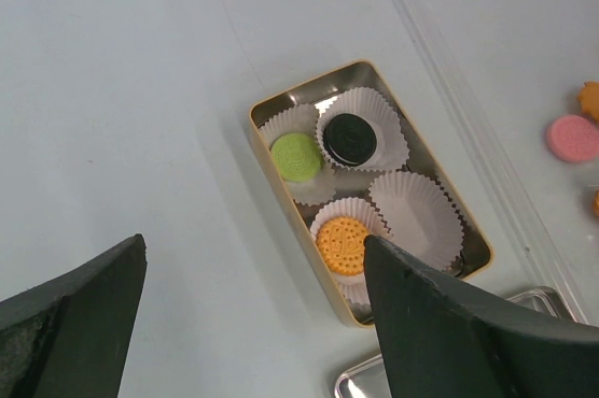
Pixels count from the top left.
Question: From the camera's view, compared with the green cookie at (295, 154), is the pink cookie at (571, 134) right or left?
Answer: right

Question: If the pink cookie at (571, 134) were slid to the gold-rimmed rectangular metal tin at (360, 73), which way would it move in the image, down or up?
Answer: up

Question: i want the green cookie at (295, 154) where the gold-rimmed rectangular metal tin at (360, 73) is. how far left/right, up/down and forward/back in camera terms? No need to be exact.
Answer: 2 in to the right; 3 in up; 0 in back

Question: In this wrist-camera shot, is the pink cookie at (571, 134) to the right or the left of the black cookie at (348, 134)?
Answer: right

Question: As seen in the frame, should the gold-rimmed rectangular metal tin at (360, 73) be carried up or down to reach the black cookie at (348, 134)?
Answer: down

